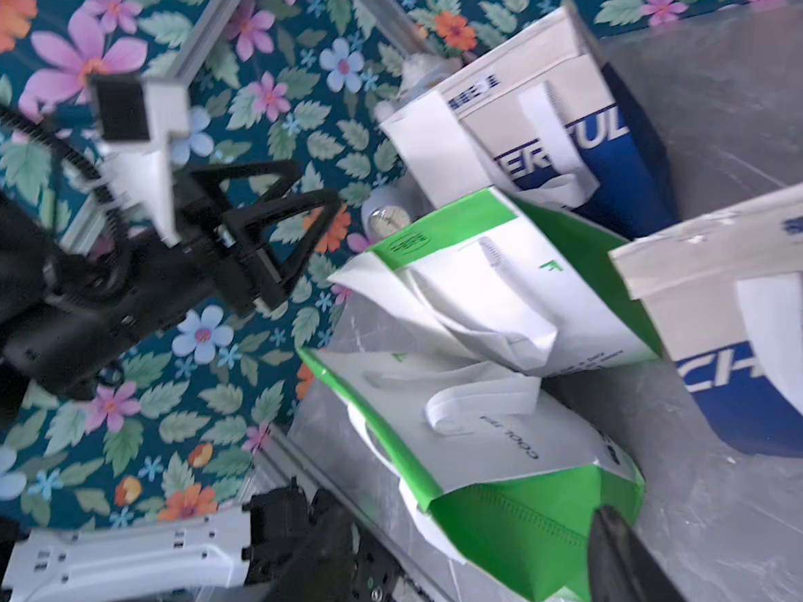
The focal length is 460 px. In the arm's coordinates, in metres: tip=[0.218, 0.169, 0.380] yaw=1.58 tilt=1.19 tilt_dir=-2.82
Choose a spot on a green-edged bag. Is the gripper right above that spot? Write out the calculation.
Green-edged bag: at (506, 467)
Spot straight below the gripper: (781, 598)
Gap right in the image ~ -0.096 m
Gap up in the image ~ 0.060 m
Image right, in the arm's axes = (cos(yaw), sin(yaw)) = (cos(1.58), sin(1.58)) = (-0.009, 1.000)
Image up, in the arm's axes = (-sin(yaw), cos(yaw)) = (-1.000, -0.009)
Move = gap right * image right + gap up * image up = -0.096 * (-0.009, 1.000) + 0.060 * (-1.000, -0.009) = (-0.059, -0.097) m
Target = tip + move = (0.218, 0.169) + (-0.059, -0.097) = (0.159, 0.072) m
Length of the move = sqrt((-0.059)**2 + (-0.097)**2) = 0.114 m
Lined up (within 0.02 m)? 0.114 >= 0.02, so no
